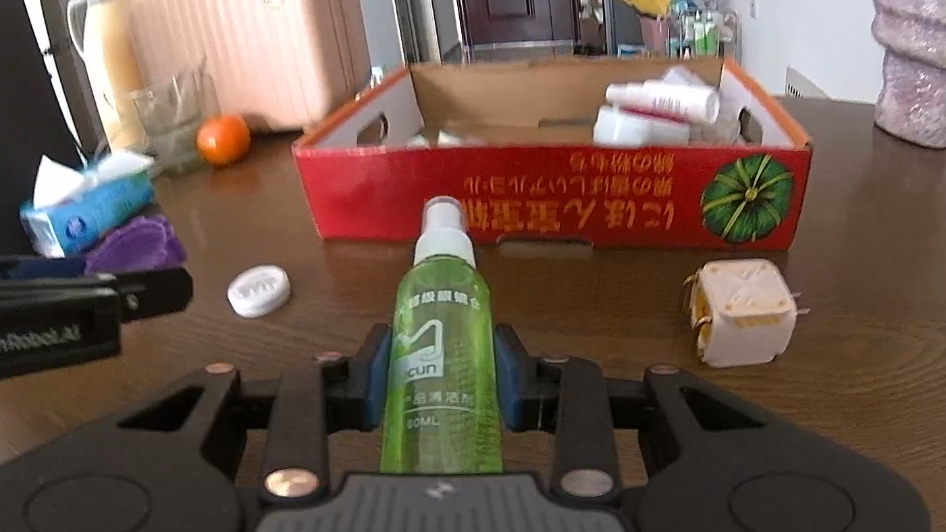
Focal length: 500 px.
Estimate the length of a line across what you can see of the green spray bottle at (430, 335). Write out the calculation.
True size ~ 2.6 cm
Opposite edges: (393, 335), (491, 335)
Size in the image = 491 - 393 = 98 px
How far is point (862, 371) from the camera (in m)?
0.171
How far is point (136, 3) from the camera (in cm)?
53.9
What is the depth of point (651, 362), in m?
0.214
